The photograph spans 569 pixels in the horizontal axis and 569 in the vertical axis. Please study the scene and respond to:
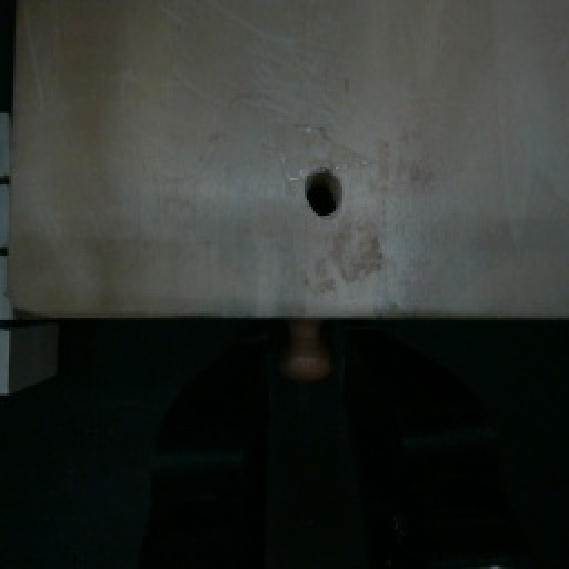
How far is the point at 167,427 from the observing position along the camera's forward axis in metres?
0.073

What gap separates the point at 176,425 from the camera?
7.4 cm

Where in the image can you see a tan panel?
(201, 178)

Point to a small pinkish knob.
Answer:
(303, 350)
